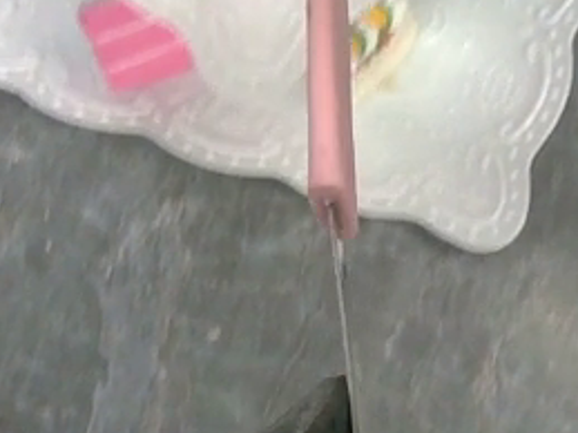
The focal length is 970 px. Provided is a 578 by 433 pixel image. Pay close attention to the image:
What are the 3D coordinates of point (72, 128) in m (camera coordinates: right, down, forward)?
(-0.083, -0.035, 0.419)

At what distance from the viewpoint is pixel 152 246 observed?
1.327ft

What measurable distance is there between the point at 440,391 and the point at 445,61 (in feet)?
0.440

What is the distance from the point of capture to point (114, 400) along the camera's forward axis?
395 mm

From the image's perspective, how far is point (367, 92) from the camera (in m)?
0.392

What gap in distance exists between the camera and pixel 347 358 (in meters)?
0.378

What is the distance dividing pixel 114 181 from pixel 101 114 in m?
0.029

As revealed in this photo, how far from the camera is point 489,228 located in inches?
14.28

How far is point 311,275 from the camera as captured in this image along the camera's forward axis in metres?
0.392

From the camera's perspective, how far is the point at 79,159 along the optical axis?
416mm

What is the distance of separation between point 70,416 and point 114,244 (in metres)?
0.069

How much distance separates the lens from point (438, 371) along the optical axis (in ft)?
1.235

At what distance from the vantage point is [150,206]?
16.06 inches

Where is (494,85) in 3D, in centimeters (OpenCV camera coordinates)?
(8.3, -5.3, 38.7)

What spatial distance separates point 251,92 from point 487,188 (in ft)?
0.467

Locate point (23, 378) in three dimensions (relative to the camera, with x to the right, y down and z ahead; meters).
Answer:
(-0.099, 0.063, 0.402)
